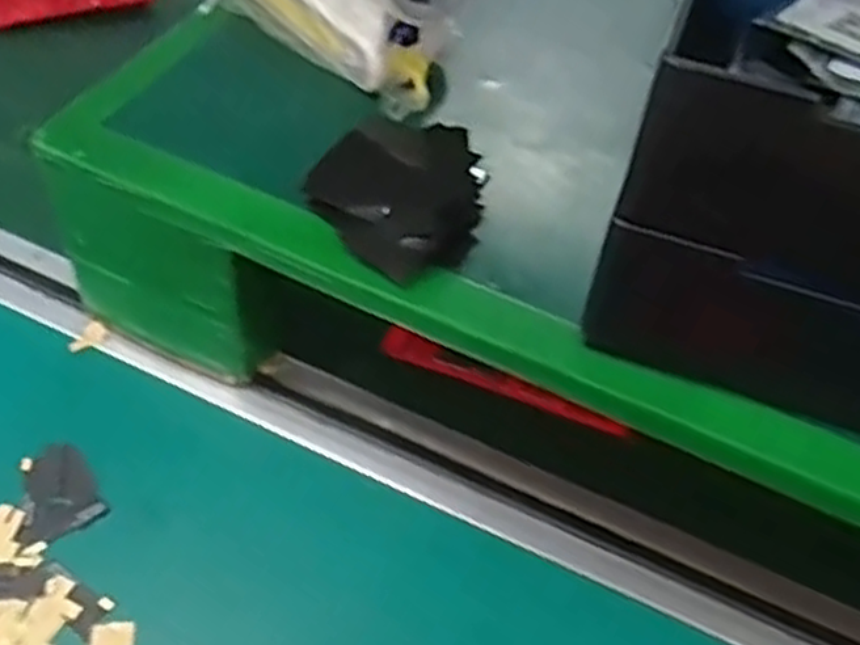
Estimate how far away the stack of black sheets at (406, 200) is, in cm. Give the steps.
Edge pixels: (303, 184), (485, 184)
True size ≈ 6.9 cm
Size in pixels = 485 - 303 = 182 px
Focal length ≈ 950 px
Distance = focal length * true size / size in pixels = 950 * 6.9 / 182 = 36.0 cm
